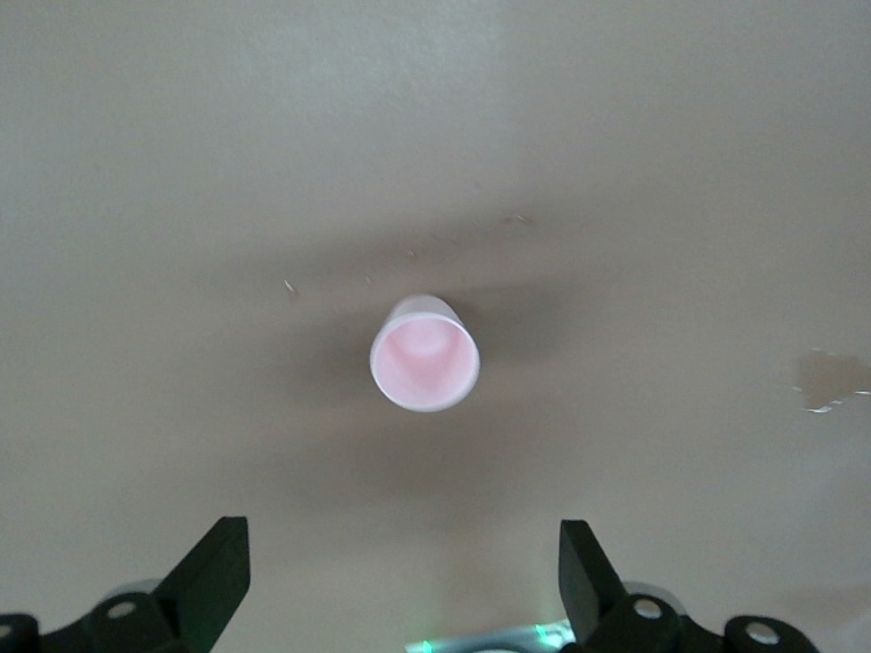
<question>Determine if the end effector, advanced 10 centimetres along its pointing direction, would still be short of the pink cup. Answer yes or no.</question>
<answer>yes</answer>
